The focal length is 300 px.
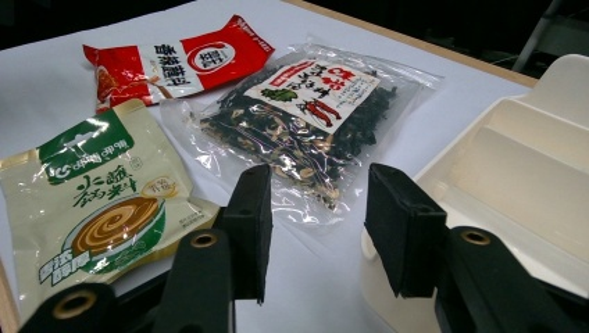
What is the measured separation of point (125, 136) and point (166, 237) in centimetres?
13.2

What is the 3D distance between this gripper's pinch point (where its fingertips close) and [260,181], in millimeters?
28

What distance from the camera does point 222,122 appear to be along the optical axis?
0.910 feet

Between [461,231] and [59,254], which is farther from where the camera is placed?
[59,254]

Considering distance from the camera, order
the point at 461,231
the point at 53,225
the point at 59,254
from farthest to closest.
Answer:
the point at 53,225, the point at 59,254, the point at 461,231

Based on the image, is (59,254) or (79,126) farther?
(79,126)

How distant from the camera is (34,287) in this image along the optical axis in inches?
7.39

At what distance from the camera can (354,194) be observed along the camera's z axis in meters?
0.24

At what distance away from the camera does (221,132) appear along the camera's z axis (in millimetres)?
272

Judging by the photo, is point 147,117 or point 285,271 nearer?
point 285,271

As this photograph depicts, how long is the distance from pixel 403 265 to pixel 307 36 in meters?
0.45

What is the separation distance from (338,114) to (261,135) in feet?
0.25

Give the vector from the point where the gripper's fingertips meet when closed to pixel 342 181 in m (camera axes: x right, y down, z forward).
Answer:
(0.030, 0.002, 0.127)

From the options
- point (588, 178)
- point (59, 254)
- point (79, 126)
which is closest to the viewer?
point (588, 178)

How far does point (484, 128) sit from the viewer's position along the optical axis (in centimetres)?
20.8

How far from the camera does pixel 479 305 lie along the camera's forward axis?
5.2cm

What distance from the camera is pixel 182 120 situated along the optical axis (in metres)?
0.28

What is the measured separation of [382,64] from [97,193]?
0.33 m

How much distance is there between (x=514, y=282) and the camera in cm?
5.4

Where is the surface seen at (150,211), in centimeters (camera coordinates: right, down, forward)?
(-10.1, 3.1, 21.2)

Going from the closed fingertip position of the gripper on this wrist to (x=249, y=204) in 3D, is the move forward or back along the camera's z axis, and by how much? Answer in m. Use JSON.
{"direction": "back", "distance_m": 0.034}

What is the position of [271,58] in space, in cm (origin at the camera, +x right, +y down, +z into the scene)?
(-3.0, -14.8, 41.0)

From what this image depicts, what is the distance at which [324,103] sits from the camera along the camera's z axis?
293mm

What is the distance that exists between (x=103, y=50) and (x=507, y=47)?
2.17m

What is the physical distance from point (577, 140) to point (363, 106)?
0.538 ft

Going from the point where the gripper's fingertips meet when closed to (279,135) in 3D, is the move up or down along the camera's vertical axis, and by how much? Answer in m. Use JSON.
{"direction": "up", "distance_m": 0.036}

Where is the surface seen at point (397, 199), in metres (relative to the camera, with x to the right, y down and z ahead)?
(0.027, 0.008, 0.078)
